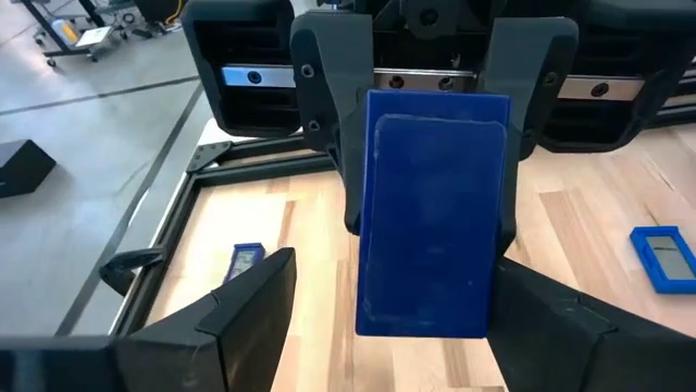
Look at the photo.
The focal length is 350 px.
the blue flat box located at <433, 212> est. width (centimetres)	3.2
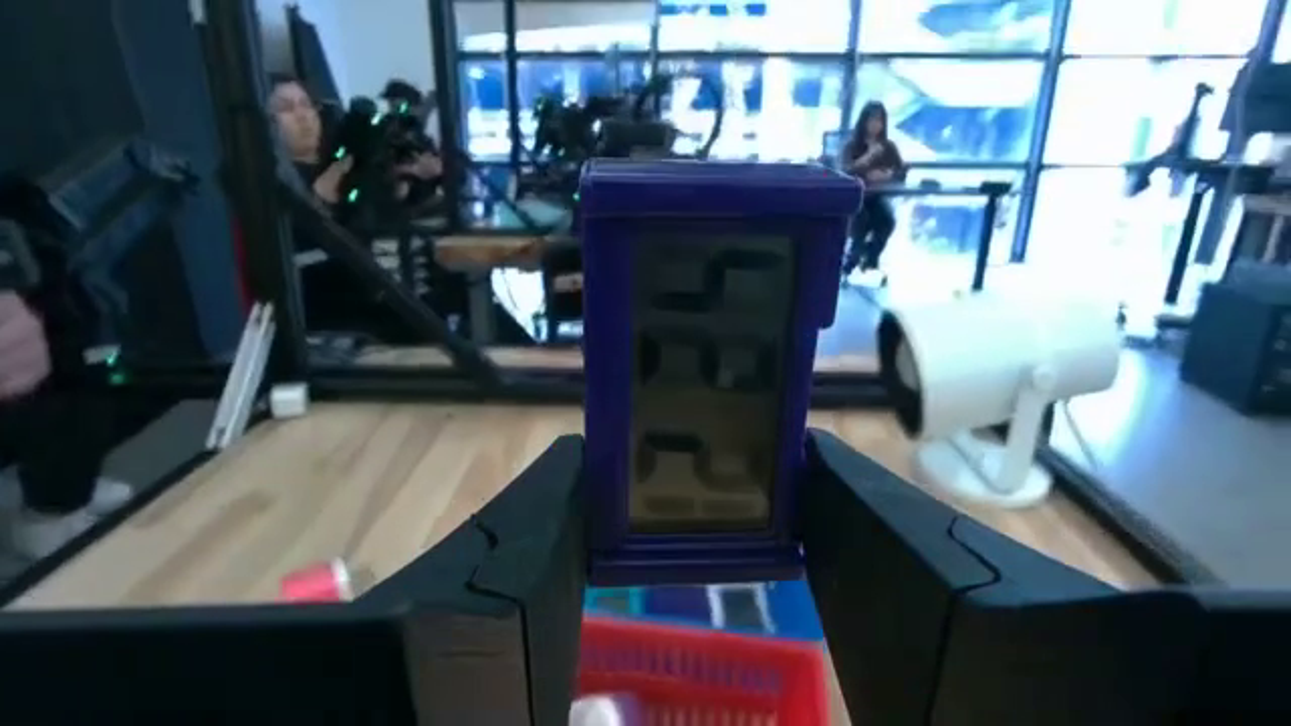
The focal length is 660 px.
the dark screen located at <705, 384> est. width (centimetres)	2.0
